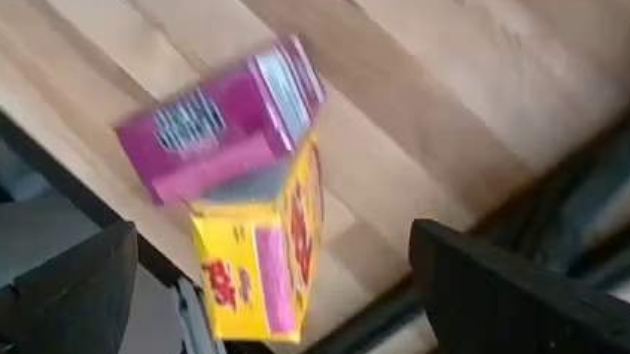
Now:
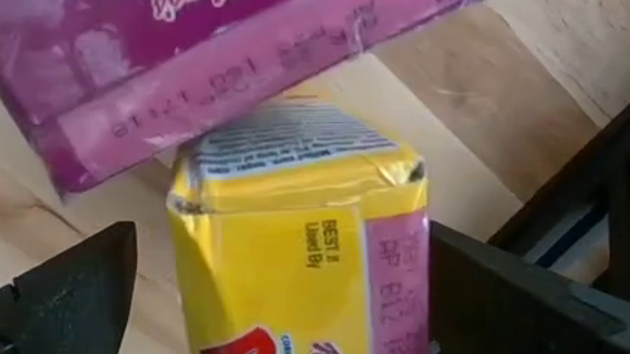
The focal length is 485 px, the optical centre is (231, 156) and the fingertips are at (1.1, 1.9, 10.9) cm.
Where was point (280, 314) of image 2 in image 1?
[226, 255]
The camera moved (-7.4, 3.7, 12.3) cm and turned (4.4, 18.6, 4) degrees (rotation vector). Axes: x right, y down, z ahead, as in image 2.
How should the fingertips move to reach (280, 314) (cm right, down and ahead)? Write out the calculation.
In image 1: (226, 255)
Lens distortion: small
With the camera's turn undone = (226, 255) rotated by (-4.4, -18.6, -4) degrees = (70, 308)
Shift in x = 70 - 280 = -210 px
Pixels from centre = 70 - 231 = -161 px
Depth = (focal length * move right - pixels from centre * move ahead) / shift = (485 * (-7.4) - (-161) * 12.3) / (-210) = (-3589 - (-1980.3)) / (-210) = -1608.7 / (-210) = 7.7 cm
Right of the camera = (x - centre x) * depth / focal length = (280 - 231) * 7.7 / 485 = 0.8 cm
Down from the camera = (y - centre y) * depth / focal length = (314 - 156) * 7.7 / 485 = 2.5 cm
From the fingertips = (right, down, depth) - fingertips = (0.8, 2.5, 7.7) - (1.1, 1.9, 10.9) = (-0.3, 0.6, -3.2) cm
Between the fingers? maybe
